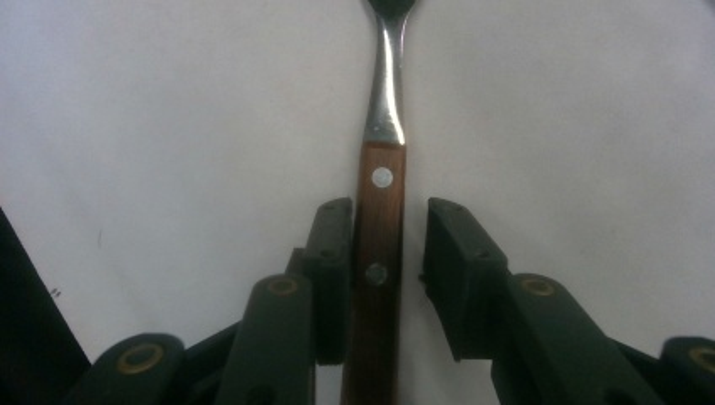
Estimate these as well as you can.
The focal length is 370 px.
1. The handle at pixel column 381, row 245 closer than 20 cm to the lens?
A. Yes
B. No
A
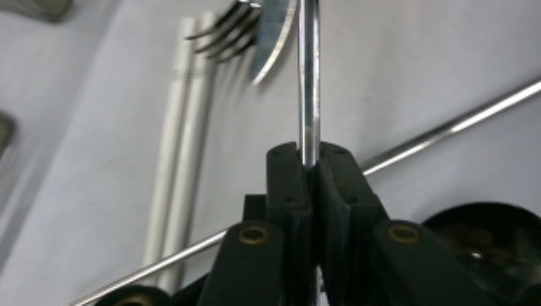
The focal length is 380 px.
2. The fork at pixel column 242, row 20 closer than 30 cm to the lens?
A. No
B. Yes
B
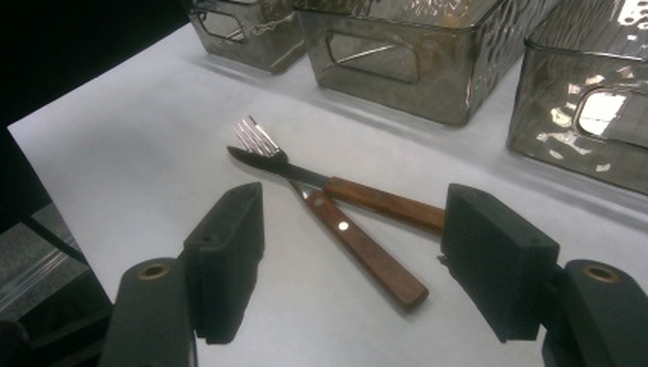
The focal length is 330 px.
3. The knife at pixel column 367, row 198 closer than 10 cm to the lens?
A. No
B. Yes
A
